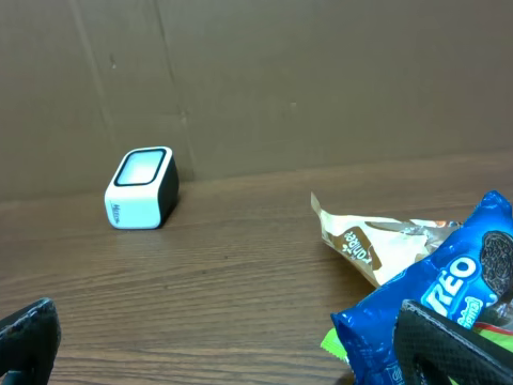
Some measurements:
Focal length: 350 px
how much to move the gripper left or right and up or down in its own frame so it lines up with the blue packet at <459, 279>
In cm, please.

right 15 cm / down 7 cm

